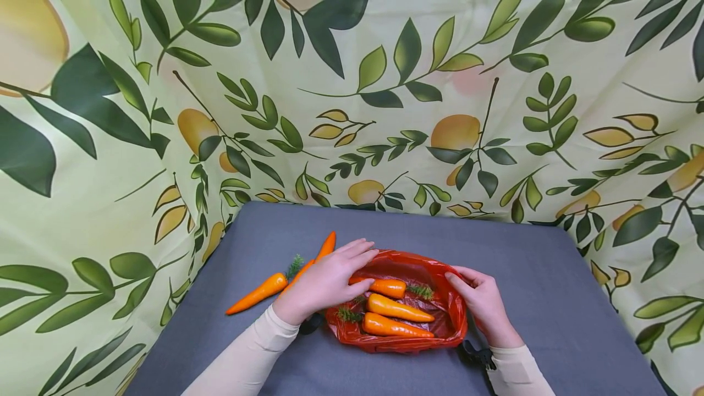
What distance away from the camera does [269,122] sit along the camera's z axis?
0.58 m

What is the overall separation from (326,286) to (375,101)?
40.3 centimetres

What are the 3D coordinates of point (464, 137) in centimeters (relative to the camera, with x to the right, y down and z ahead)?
(24.6, -14.5, 54.8)

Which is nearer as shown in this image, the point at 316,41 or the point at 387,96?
the point at 316,41

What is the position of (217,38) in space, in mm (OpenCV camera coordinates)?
(-231, -307, 441)

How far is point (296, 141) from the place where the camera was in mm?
618

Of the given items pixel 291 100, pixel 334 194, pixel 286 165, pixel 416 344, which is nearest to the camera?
pixel 416 344

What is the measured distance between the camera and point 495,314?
1.471 ft

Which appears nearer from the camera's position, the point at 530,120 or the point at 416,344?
the point at 416,344

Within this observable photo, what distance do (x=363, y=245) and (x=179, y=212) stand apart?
334mm

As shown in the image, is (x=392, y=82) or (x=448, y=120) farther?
(x=448, y=120)

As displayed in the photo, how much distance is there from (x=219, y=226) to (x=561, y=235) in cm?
95.0

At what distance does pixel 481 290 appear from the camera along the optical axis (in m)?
0.48

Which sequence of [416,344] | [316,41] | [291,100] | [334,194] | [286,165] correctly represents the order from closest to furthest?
[316,41] → [416,344] → [291,100] → [286,165] → [334,194]

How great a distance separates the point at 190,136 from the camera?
0.57 metres

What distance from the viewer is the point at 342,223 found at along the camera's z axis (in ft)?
2.57

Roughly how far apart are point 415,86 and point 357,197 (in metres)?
0.40

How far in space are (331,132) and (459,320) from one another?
0.50 m

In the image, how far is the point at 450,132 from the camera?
550 mm

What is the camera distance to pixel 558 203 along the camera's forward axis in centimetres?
67.2

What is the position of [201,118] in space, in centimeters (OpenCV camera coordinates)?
(-34.5, -20.7, 59.1)

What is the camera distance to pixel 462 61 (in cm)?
44.1

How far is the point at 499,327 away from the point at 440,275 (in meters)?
0.14
